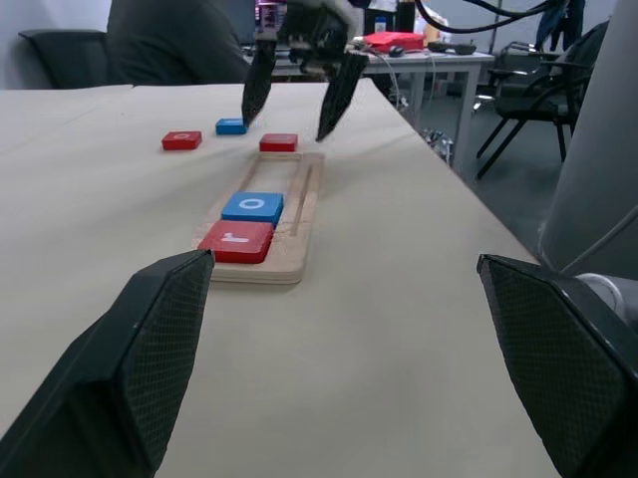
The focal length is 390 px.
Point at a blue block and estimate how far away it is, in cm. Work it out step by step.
Location: (231, 126)
Opposite edges: (215, 126), (244, 126)
Apparent size = 244 − 215 = 29 px
Physical size ≈ 2.9 cm
Depth = focal length × physical size / apparent size = 390 × 2.9 / 29 = 39.0 cm
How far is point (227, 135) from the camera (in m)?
0.384
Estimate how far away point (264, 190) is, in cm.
26.4
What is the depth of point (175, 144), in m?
0.349
